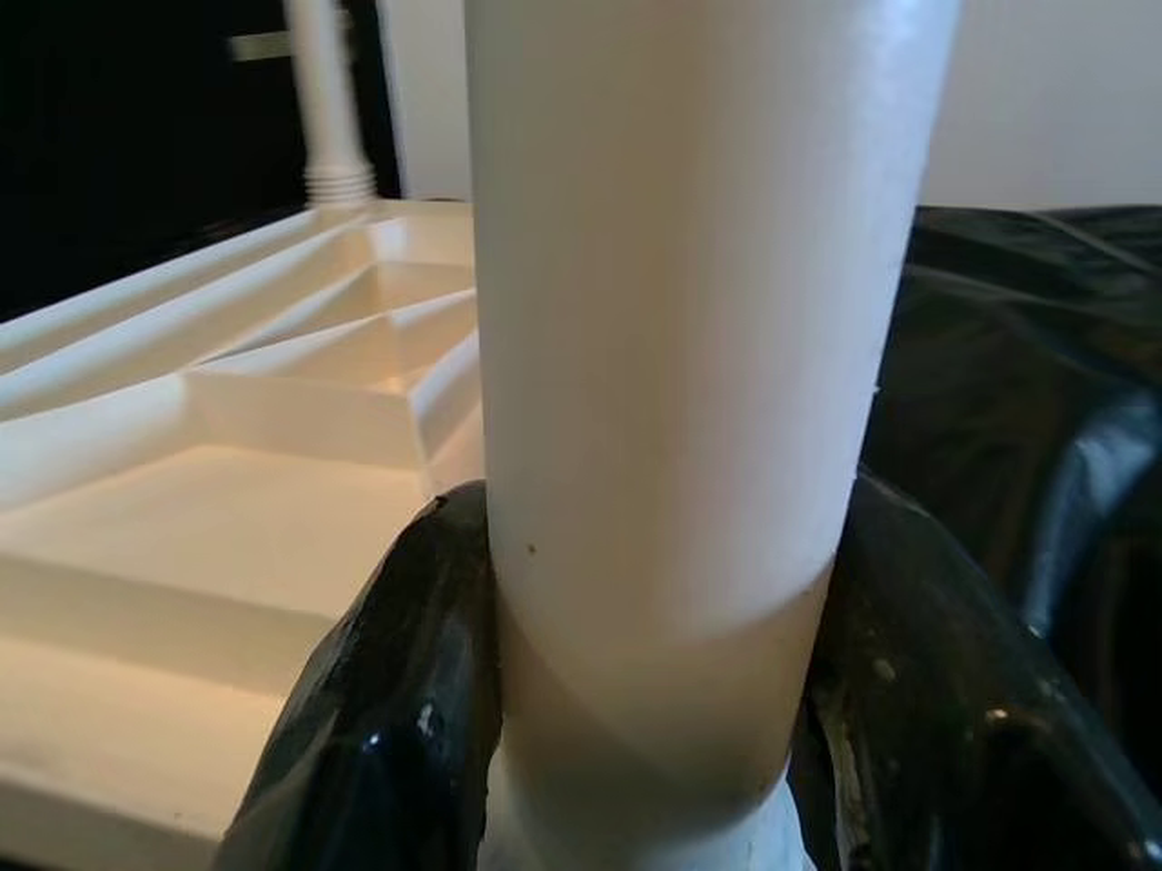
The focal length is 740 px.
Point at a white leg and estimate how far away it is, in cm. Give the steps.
Location: (340, 180)
Endpoints: (300, 105), (352, 99)
Size in pixels = √((352 − 300)² + (105 − 99)²) = 52 px
Actual size ≈ 3.8 cm
Distance = focal length × actual size ÷ size in pixels = 740 × 3.8 ÷ 52 = 54.1 cm
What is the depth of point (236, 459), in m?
0.281
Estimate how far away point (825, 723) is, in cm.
6.9
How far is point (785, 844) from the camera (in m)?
0.079
